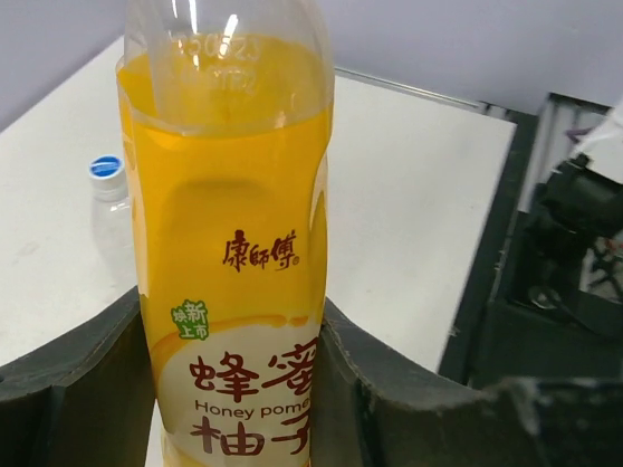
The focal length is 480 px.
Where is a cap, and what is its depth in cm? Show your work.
Location: (106, 168)
Opposite edges: (105, 156), (111, 200)
Size in pixels = sqrt((111 - 105)^2 + (200 - 156)^2) = 44 px
Physical size ≈ 3.6 cm
Distance = focal length * physical size / size in pixels = 480 * 3.6 / 44 = 39.3 cm
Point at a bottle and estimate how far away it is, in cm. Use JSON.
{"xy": [224, 76], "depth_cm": 7.9}
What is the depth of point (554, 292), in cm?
53.2
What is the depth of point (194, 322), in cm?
9.5
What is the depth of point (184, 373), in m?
0.103
